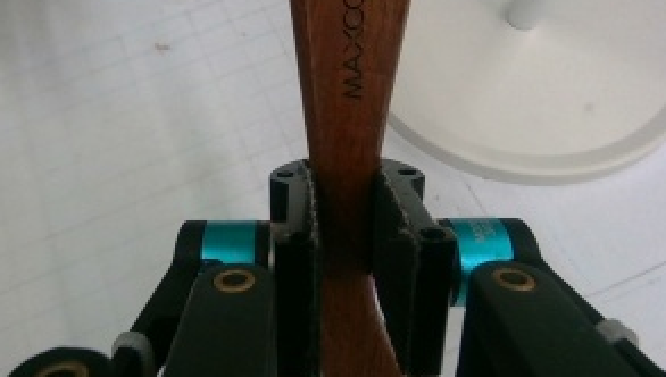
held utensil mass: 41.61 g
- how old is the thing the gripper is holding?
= Can't tell its age from a photo.
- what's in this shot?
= A black two-jaw gripper with teal accents is clamped on a brown wooden utensil above a pale surface, with a round white base at the upper right.
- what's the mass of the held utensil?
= 41.61 g
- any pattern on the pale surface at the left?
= Yes, it has a faint grid of lines.
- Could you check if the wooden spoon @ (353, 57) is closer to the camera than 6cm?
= No.
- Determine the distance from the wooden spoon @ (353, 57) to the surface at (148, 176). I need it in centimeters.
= 21.8
